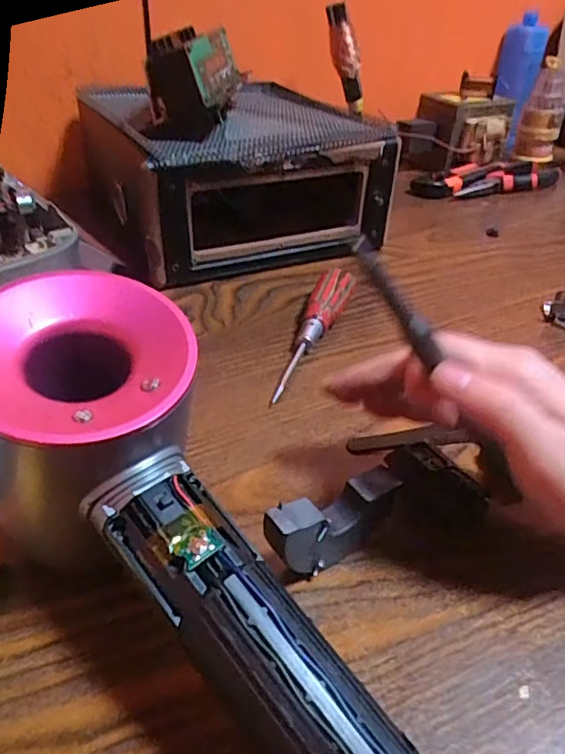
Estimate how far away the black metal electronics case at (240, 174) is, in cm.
48.3
